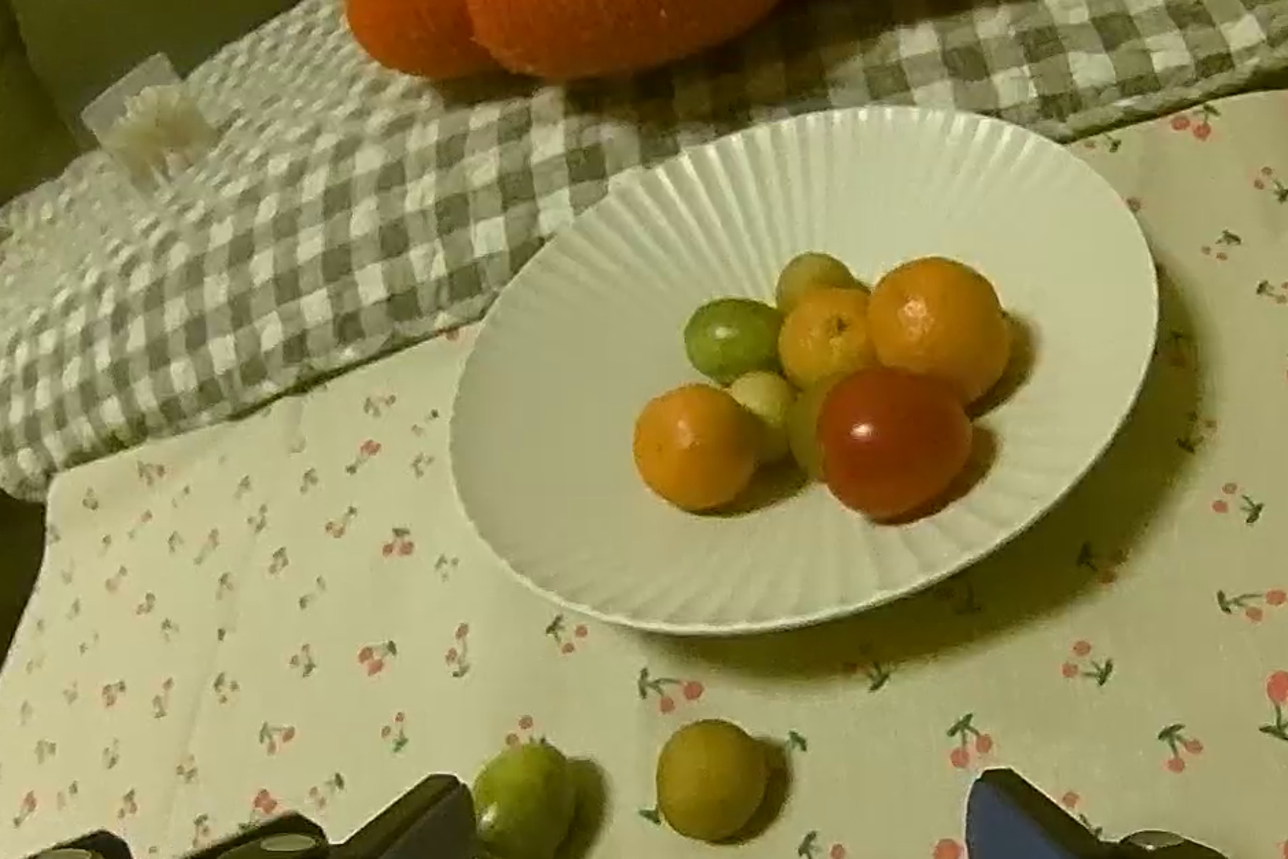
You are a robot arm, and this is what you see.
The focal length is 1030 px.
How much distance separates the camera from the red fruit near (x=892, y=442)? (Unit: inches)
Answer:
9.5 in
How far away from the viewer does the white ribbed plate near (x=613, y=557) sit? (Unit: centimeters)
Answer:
27.2 cm
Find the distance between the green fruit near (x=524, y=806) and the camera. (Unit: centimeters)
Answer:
24.9 cm
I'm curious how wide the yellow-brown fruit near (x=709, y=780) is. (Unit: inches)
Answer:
1.1 in
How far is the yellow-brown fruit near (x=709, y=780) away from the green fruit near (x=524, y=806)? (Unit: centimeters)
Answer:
5.0 cm
